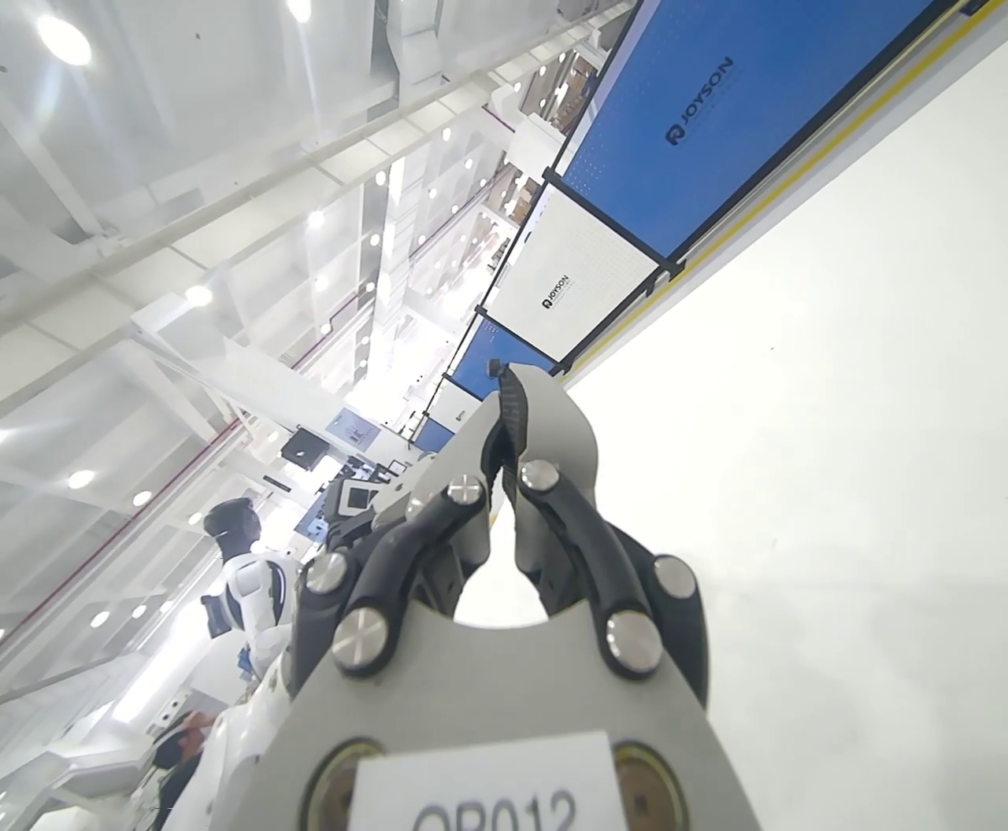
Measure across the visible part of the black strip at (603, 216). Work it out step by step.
Real span ≈ 99.5 cm
Endpoints: (544, 171), (672, 268)
Apparent span = √((672 − 544)² + (268 − 171)²) = 161 px
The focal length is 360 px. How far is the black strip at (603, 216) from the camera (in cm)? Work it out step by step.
Distance = focal length × real span ÷ apparent span = 360 × 99.5 ÷ 161 = 222.5 cm
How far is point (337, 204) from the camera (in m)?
6.092
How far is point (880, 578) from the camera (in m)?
0.162
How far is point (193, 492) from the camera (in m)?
5.986
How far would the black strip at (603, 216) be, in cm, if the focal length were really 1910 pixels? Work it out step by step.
Distance = focal length × real span ÷ apparent span = 1910 × 99.5 ÷ 161 = 1180.4 cm
